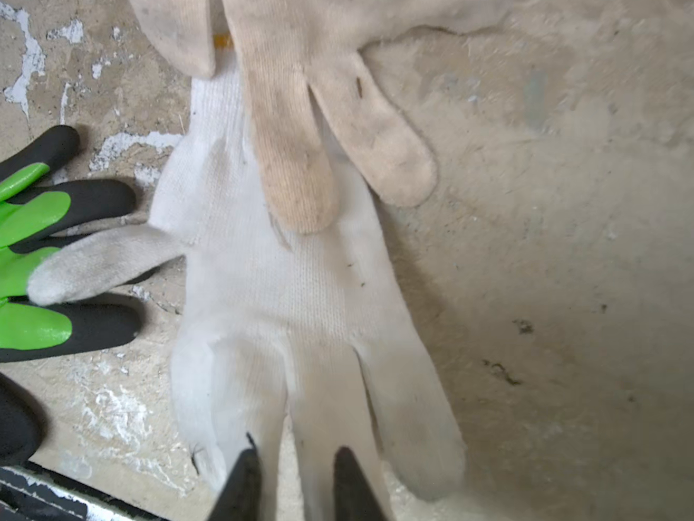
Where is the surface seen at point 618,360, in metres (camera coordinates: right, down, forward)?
(0.113, 0.040, 0.171)

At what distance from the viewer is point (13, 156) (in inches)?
6.39

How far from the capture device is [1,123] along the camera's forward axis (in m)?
0.176

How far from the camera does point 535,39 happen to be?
18.0 cm

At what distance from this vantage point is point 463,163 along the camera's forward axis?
176 millimetres

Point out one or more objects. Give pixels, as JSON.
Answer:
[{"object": "white glove", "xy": [282, 302]}]

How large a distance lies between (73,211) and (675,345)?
0.901 feet

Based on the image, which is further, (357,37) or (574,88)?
(574,88)

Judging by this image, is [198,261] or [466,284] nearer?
[198,261]

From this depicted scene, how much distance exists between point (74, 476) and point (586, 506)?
243 millimetres

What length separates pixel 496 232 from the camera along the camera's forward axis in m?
0.174

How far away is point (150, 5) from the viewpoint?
0.137 m

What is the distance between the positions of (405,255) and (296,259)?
5.6 cm

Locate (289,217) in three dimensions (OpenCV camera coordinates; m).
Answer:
(-0.024, -0.016, 0.142)

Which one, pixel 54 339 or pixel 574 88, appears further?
pixel 574 88

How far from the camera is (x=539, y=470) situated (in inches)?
6.61

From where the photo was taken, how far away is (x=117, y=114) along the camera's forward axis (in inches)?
6.96

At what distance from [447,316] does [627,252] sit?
0.260ft
